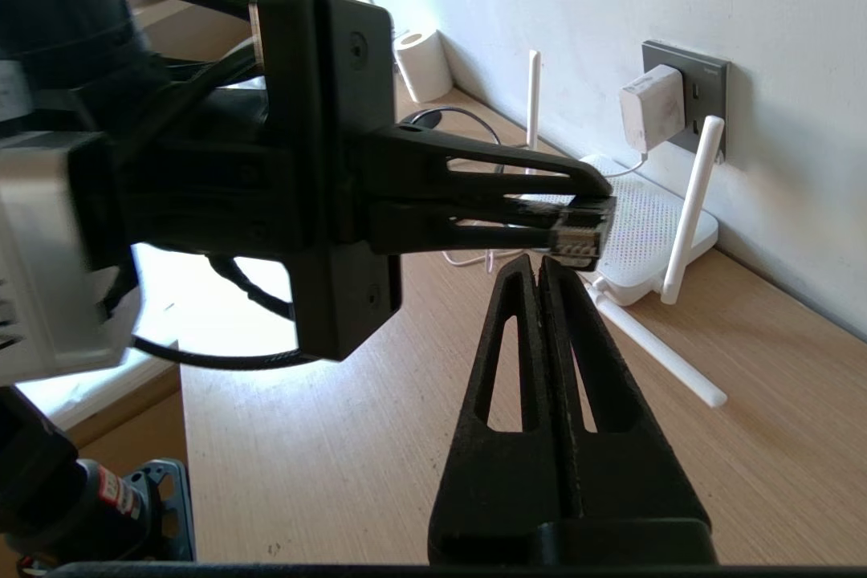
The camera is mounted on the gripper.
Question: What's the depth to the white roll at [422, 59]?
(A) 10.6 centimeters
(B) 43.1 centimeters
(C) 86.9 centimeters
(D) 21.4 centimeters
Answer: (C)

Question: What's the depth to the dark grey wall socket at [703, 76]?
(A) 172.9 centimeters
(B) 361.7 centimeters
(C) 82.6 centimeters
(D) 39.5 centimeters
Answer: (D)

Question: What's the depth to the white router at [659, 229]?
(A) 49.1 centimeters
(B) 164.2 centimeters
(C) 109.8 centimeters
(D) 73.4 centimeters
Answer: (A)

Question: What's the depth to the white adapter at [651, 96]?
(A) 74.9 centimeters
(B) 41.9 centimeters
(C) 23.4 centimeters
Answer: (B)

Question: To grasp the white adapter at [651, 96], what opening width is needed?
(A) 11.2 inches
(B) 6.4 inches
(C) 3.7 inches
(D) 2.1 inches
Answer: (D)

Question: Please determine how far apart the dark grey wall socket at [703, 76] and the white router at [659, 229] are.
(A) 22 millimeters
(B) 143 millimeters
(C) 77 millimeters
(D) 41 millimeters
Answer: (B)

